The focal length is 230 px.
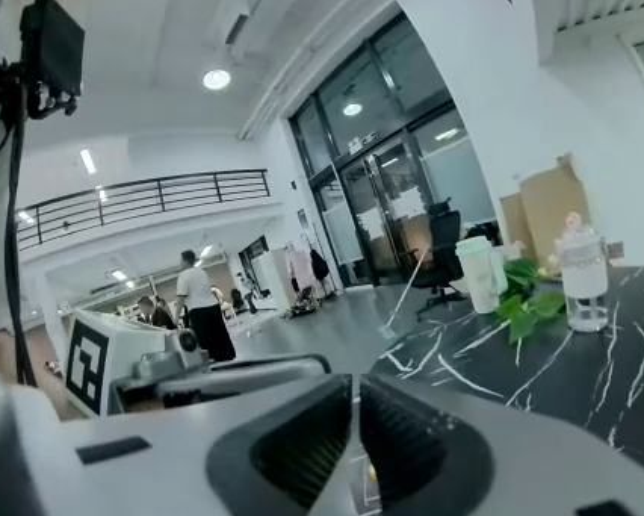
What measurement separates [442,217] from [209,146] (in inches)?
212.16

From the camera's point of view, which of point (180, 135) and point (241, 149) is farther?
point (241, 149)

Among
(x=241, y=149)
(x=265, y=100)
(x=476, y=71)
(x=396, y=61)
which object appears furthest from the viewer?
(x=241, y=149)

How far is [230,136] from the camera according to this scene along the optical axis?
17.687 feet

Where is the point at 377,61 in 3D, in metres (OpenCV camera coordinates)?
(0.869, -3.501, 3.255)

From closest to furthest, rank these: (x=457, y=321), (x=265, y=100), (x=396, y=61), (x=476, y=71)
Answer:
(x=457, y=321), (x=476, y=71), (x=396, y=61), (x=265, y=100)

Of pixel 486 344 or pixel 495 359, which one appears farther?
pixel 486 344

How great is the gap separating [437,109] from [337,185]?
2.286 m

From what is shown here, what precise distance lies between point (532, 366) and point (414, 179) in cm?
363.0

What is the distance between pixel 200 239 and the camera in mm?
5126

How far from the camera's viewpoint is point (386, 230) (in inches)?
153.64

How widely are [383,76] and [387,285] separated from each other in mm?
3794

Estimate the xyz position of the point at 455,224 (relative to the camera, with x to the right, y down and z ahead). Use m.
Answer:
(1.324, -0.341, 2.031)

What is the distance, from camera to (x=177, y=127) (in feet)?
15.047

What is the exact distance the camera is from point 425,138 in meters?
3.161

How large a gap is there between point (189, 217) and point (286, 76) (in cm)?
345.9

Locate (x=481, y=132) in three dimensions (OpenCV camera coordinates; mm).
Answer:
(2004, -1654, 2310)

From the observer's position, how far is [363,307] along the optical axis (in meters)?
3.411

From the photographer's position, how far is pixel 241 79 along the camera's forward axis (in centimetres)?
415.7

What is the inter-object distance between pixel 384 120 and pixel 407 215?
173.3cm

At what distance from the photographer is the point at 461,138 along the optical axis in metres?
2.729

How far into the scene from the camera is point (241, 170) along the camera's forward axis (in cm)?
530.5

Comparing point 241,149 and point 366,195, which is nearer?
point 366,195
